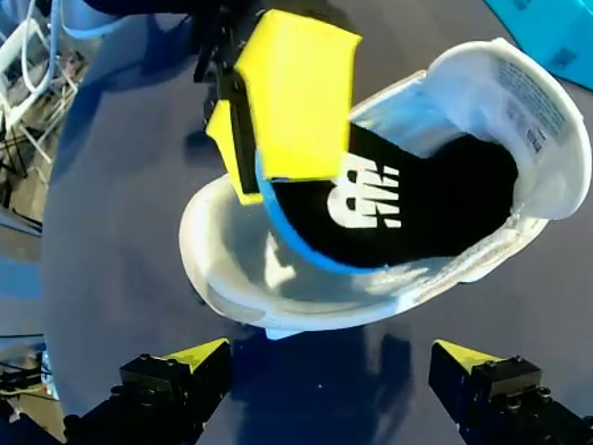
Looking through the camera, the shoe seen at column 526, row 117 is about 65 millimeters away.
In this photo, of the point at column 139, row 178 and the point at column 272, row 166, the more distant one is the point at column 139, row 178.
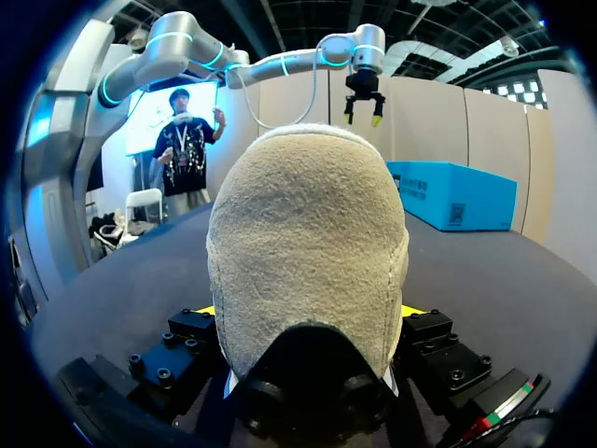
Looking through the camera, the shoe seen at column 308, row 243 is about 61 millimeters away.
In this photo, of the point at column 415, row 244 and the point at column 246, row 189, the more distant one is the point at column 415, row 244.
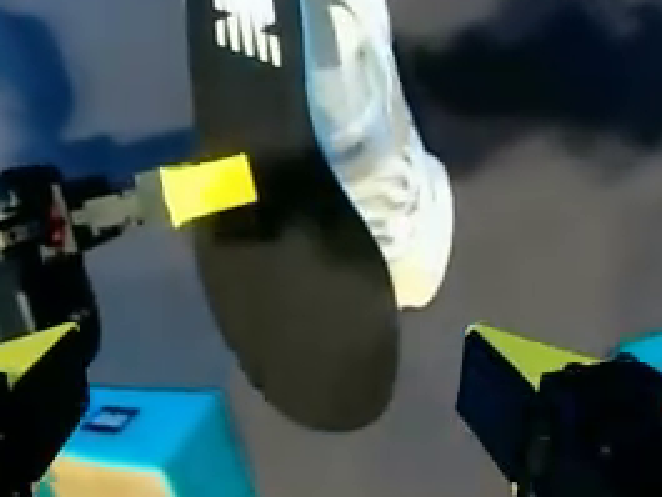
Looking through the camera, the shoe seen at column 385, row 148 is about 328 millimeters away.
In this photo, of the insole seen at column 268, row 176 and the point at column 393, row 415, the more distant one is the point at column 393, row 415.
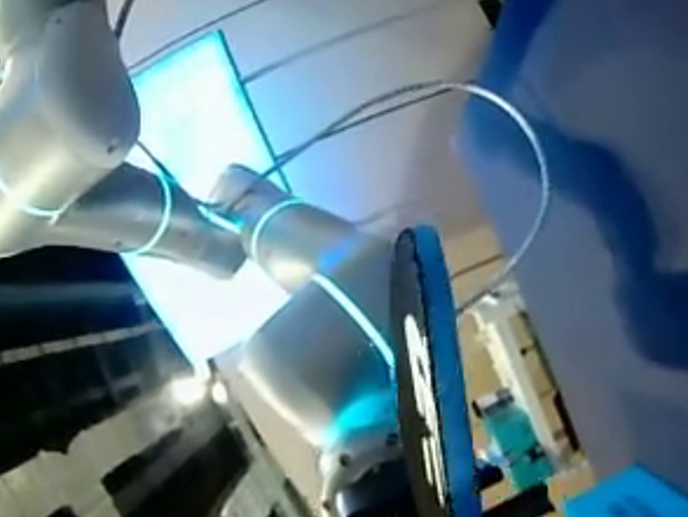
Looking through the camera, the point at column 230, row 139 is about 1613 millimeters away.
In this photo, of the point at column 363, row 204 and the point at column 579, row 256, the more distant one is the point at column 363, row 204.
